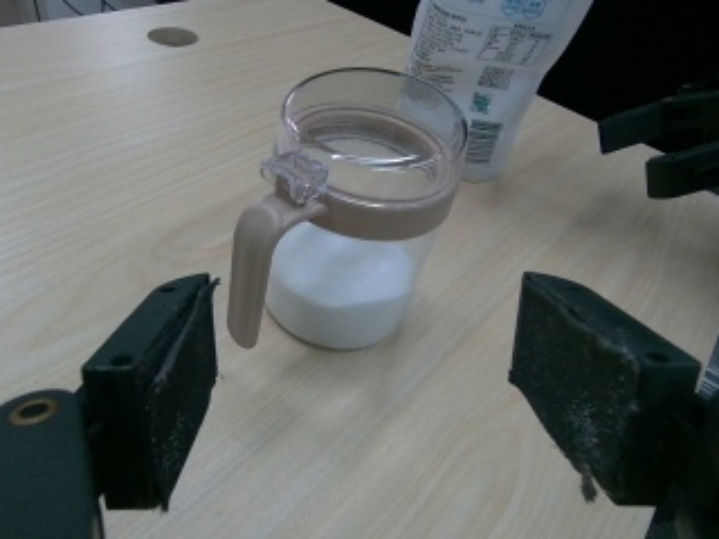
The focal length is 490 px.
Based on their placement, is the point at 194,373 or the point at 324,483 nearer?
the point at 194,373

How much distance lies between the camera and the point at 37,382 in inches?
7.79

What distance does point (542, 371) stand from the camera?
9.3 cm

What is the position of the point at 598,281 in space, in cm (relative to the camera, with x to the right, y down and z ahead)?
(15.3, 0.8, 32.4)

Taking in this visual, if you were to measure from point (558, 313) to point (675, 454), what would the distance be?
27 millimetres

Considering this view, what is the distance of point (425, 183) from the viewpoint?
0.18 m

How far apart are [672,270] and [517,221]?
0.11 metres

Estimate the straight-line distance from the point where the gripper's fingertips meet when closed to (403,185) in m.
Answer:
0.08

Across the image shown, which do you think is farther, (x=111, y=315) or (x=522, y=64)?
(x=522, y=64)

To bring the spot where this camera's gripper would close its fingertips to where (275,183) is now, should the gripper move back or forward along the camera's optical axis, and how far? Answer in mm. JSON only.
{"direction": "forward", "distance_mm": 58}

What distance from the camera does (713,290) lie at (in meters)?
0.34

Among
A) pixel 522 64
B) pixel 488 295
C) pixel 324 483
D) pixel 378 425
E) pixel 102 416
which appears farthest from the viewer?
pixel 522 64

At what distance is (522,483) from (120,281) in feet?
0.70

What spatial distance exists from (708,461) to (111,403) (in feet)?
0.26

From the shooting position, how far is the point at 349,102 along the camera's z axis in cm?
22.0

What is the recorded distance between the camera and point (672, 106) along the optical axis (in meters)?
0.34

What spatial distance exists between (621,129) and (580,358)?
1.069 ft

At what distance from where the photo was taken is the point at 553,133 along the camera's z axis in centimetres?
47.2

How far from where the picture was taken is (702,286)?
0.34 meters

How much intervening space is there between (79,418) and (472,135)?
1.102 ft

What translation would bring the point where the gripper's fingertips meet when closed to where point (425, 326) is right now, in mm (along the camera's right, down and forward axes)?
(33, 23, 152)

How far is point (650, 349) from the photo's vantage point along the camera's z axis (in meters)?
0.07

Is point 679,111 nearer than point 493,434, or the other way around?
point 493,434

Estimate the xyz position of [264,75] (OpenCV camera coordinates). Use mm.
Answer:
(-90, -181, 449)

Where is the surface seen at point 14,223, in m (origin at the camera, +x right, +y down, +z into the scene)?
(-0.192, -0.026, 0.257)

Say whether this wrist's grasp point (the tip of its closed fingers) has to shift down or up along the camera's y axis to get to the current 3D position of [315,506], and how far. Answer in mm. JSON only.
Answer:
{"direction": "down", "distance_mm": 85}

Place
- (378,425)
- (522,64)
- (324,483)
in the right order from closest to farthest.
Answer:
(324,483)
(378,425)
(522,64)
